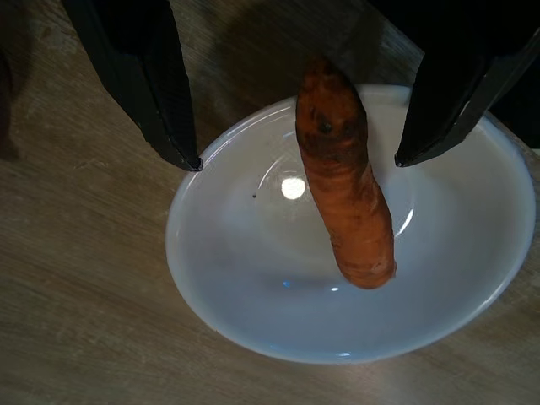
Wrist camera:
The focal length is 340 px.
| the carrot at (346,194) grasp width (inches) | 0.9 |
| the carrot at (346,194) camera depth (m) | 0.119 |
